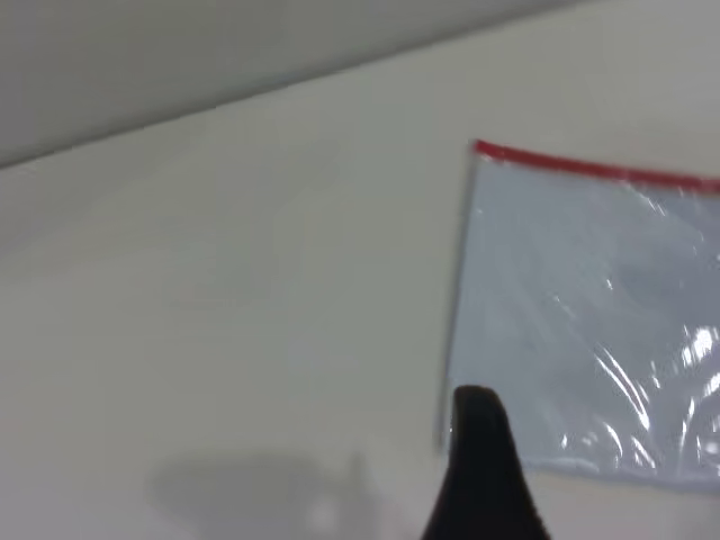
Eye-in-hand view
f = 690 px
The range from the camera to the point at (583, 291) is 0.50 m.
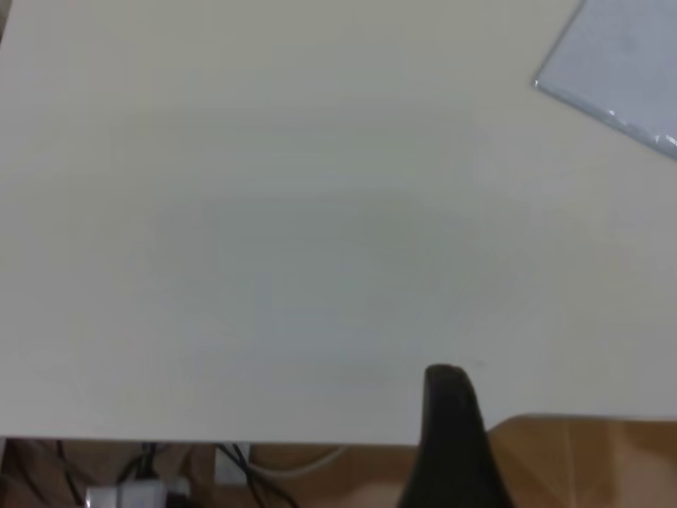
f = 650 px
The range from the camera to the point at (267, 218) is 0.51 m.
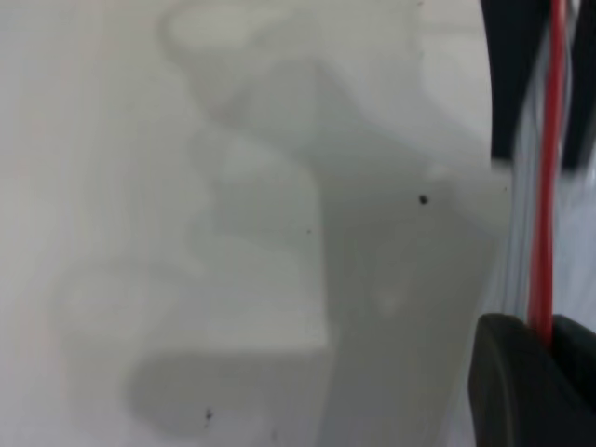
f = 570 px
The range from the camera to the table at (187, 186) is 0.26 m.
